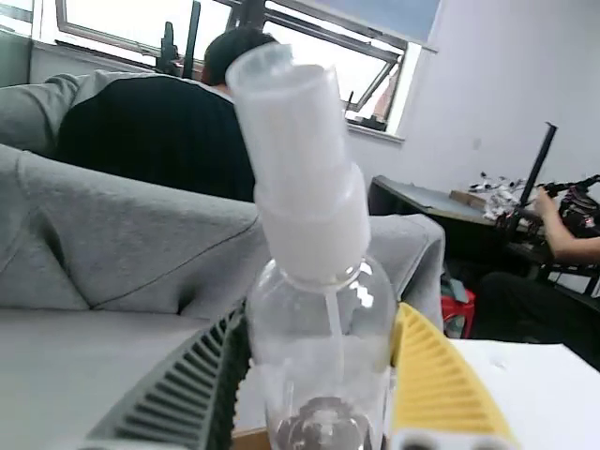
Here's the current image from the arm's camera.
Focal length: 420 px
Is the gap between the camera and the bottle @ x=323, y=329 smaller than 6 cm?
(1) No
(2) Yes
1
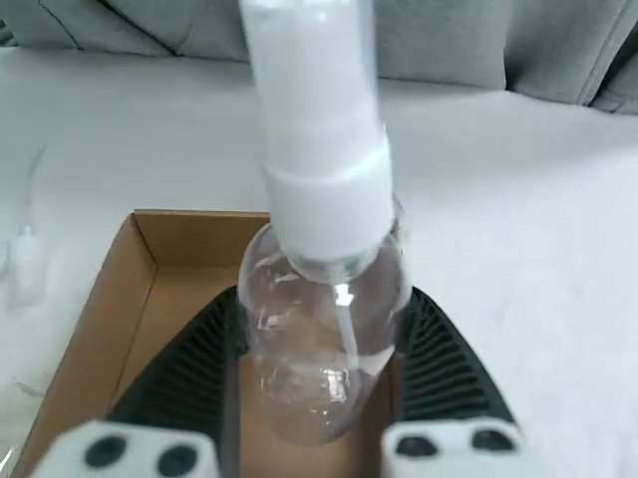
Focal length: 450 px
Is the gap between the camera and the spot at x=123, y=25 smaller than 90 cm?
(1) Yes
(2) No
1
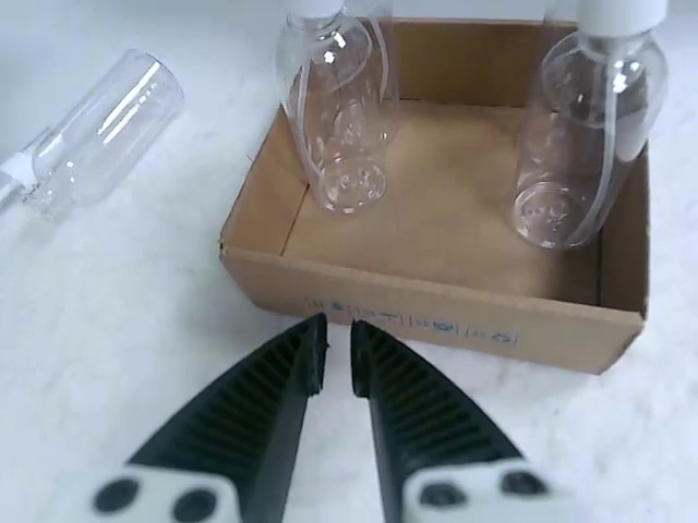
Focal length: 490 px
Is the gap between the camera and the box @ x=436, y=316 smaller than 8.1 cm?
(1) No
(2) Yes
1
